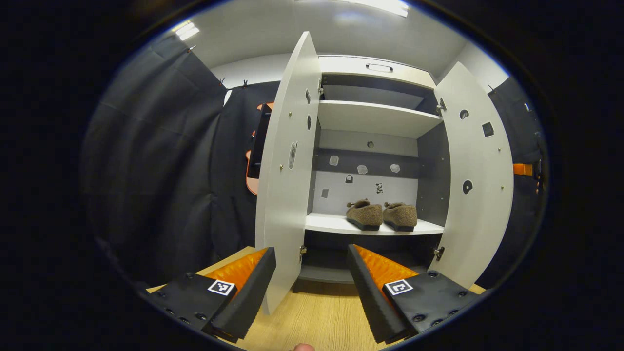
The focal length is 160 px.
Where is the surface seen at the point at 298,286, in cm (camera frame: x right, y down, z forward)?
(-4.8, 49.0, 47.3)

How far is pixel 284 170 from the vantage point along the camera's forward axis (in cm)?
24.0

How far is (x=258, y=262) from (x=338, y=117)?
634 millimetres

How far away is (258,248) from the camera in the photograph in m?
0.180

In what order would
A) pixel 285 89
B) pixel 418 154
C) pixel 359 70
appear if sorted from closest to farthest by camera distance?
pixel 285 89
pixel 359 70
pixel 418 154

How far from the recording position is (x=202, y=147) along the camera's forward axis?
2.737 ft

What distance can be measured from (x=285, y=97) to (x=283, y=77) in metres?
0.050

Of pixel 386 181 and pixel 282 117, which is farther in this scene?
pixel 386 181

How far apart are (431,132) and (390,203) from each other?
0.424 metres

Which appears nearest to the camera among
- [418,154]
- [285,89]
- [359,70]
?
[285,89]

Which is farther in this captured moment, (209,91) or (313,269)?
(209,91)

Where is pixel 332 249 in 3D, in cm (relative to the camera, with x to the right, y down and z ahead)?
(11.1, 42.4, 72.8)

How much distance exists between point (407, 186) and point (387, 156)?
0.197 metres

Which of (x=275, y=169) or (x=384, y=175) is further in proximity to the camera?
(x=384, y=175)

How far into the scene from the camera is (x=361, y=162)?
2.319 ft

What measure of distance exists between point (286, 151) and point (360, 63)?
0.584 metres

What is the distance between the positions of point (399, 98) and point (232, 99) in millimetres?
1164

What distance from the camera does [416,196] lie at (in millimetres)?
648

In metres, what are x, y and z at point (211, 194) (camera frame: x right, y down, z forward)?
(-0.658, 0.128, 0.887)

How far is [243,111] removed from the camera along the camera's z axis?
1.005 metres

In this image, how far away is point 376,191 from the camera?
2.262ft

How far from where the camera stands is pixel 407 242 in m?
0.656

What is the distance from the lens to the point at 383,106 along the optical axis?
1.550 ft
